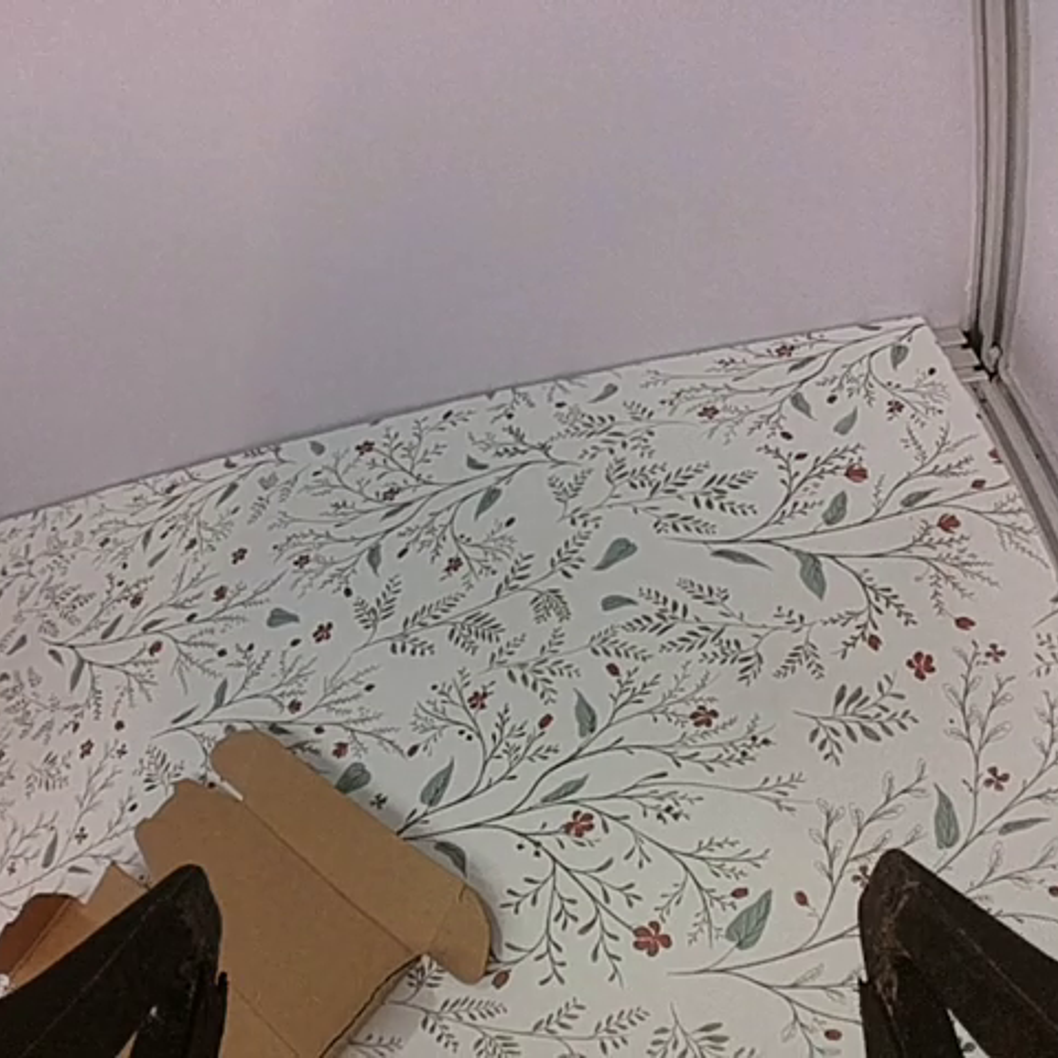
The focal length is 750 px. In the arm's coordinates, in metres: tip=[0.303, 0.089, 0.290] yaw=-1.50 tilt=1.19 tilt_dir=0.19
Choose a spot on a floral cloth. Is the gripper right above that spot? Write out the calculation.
Floral cloth: at (675, 638)
Spot straight below the gripper: (717, 1021)
Offset right in the image ≈ 0.003 m
Offset up in the image ≈ 0.222 m
Image right, in the arm's axes = (cos(yaw), sin(yaw)) = (cos(-1.50), sin(-1.50)) = (0.071, -0.997)
Image up, in the arm's axes = (-sin(yaw), cos(yaw)) = (0.997, 0.071)
Move = offset right * image right + offset up * image up = 0.003 * (0.071, -0.997) + 0.222 * (0.997, 0.071) = (0.222, 0.013) m
Target = tip + move = (0.303, 0.089) + (0.222, 0.013) = (0.525, 0.102) m
Length of the move = sqrt(0.222^2 + 0.013^2) = 0.222 m
Lined up (within 0.02 m)? 0.222 >= 0.02, so no
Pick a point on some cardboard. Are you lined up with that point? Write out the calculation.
Cardboard: at (333, 904)
Spot straight below the gripper: (717, 1021)
Offset right in the image ≈ -0.208 m
Offset up in the image ≈ 0.077 m
Image right, in the arm's axes = (cos(yaw), sin(yaw)) = (cos(-1.50), sin(-1.50)) = (0.071, -0.997)
Image up, in the arm's axes = (-sin(yaw), cos(yaw)) = (0.997, 0.071)
Move = offset right * image right + offset up * image up = -0.208 * (0.071, -0.997) + 0.077 * (0.997, 0.071) = (0.062, 0.213) m
Target = tip + move = (0.303, 0.089) + (0.062, 0.213) = (0.365, 0.302) m
Length of the move = sqrt(0.062^2 + 0.213^2) = 0.222 m
Lined up (within 0.02 m)? 0.222 >= 0.02, so no
